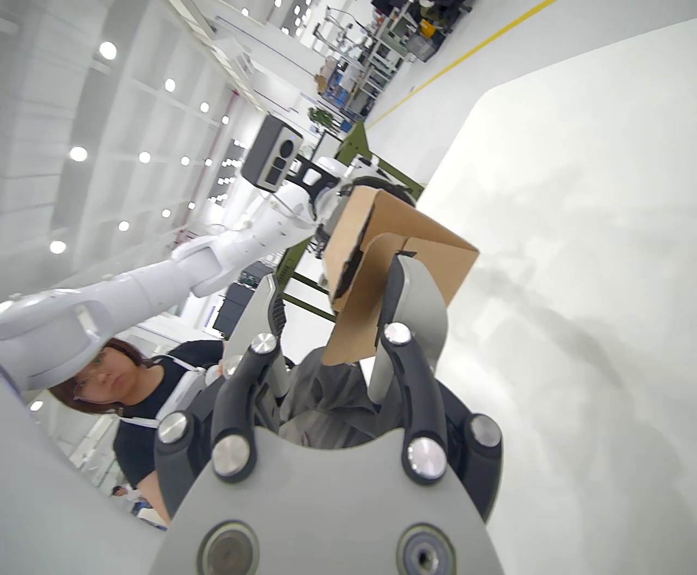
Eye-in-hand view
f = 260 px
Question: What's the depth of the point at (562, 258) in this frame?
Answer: It's 24.3 centimetres away.

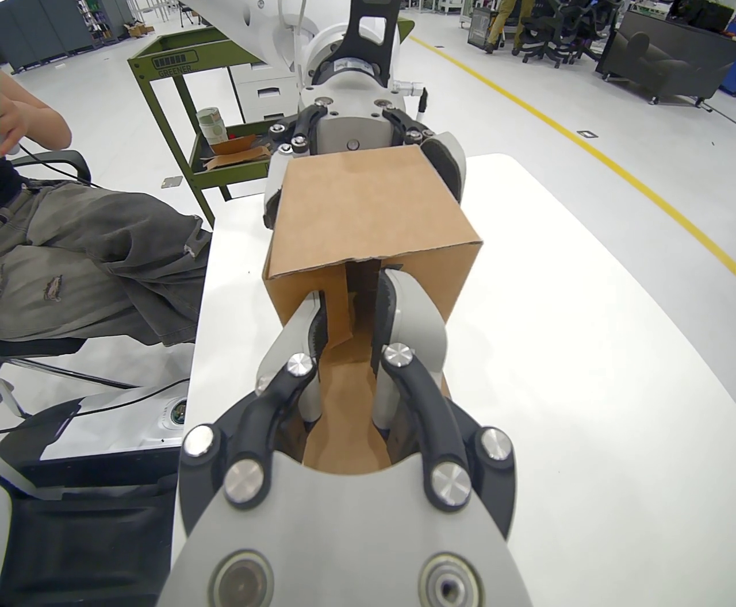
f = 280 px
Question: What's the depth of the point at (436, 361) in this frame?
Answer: It's 9.3 centimetres away.

